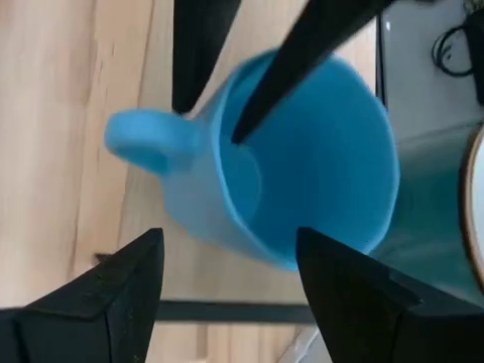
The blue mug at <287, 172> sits 7.4 centimetres from the gripper's fingertips.
